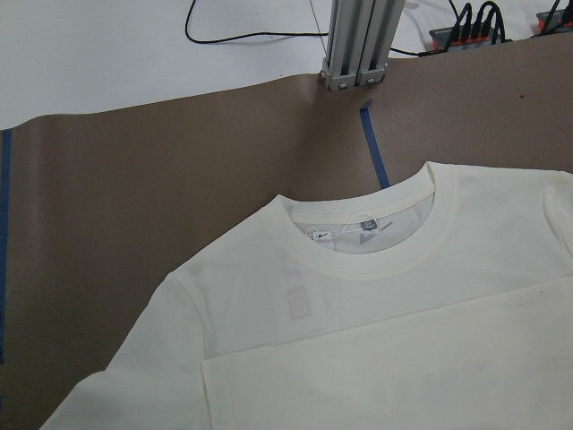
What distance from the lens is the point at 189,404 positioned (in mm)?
362

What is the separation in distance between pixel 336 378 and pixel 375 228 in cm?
14.7

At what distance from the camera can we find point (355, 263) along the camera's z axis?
0.41m

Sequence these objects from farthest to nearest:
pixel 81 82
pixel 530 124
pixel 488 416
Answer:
1. pixel 81 82
2. pixel 530 124
3. pixel 488 416

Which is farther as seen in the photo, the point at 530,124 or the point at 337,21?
the point at 530,124

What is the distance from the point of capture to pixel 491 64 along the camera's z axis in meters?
0.49

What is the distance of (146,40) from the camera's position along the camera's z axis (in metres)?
0.64

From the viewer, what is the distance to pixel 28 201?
43.4cm

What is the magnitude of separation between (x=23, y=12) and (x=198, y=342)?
24.83 inches

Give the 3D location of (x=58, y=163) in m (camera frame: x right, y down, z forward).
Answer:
(-0.249, -0.054, 0.449)

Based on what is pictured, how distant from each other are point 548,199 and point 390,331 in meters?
0.22

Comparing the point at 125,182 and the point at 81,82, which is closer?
the point at 125,182

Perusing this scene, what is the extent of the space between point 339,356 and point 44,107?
21.26 inches

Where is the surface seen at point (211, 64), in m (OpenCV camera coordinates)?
(-0.115, -0.227, 0.627)

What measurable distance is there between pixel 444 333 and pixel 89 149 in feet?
1.35

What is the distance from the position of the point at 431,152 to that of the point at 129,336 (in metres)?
0.36

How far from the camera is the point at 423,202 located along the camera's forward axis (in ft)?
1.41

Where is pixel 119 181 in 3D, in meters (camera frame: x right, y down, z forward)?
(-0.179, -0.034, 0.442)

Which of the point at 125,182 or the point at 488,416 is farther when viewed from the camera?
the point at 125,182

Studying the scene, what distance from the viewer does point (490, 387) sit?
14.34 inches

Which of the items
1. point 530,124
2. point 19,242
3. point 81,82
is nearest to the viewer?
point 19,242

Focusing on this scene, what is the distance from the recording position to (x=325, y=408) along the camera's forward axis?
0.36 meters

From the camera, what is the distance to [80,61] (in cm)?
63.0
